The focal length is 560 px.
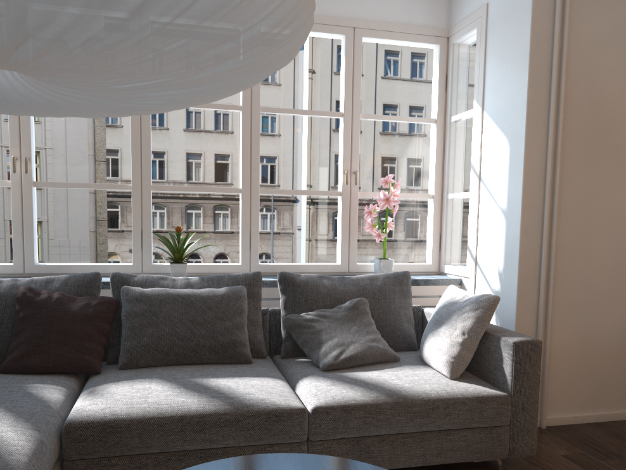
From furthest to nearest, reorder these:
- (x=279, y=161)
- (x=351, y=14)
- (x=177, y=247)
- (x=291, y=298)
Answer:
1. (x=279, y=161)
2. (x=351, y=14)
3. (x=177, y=247)
4. (x=291, y=298)

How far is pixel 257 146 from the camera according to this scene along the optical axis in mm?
3727

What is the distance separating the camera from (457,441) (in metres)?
2.44

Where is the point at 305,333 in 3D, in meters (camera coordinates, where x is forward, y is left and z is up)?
(2.94, 0.04, -0.52)

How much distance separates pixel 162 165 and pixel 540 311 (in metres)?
57.2

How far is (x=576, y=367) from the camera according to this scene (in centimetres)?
327

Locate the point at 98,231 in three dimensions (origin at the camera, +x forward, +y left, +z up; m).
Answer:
(55.97, 21.36, 0.30)

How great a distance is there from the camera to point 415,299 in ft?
12.1

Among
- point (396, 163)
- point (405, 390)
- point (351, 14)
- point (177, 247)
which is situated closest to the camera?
point (405, 390)

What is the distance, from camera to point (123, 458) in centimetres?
211

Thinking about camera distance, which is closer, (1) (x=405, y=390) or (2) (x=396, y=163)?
(1) (x=405, y=390)

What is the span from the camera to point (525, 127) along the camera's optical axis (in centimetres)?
314

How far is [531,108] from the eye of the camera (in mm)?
3143

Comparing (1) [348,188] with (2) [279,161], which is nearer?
(1) [348,188]

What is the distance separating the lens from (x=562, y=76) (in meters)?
3.15

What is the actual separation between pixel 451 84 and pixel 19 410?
3.29 meters

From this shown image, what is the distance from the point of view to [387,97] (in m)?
53.2

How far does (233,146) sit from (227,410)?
56421 mm

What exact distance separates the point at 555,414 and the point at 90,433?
8.47 ft

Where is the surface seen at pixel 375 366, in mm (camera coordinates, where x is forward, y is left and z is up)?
(2808, -317, -669)

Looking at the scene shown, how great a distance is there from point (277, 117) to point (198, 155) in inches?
352

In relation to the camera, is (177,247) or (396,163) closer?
(177,247)

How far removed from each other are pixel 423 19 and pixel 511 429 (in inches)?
110
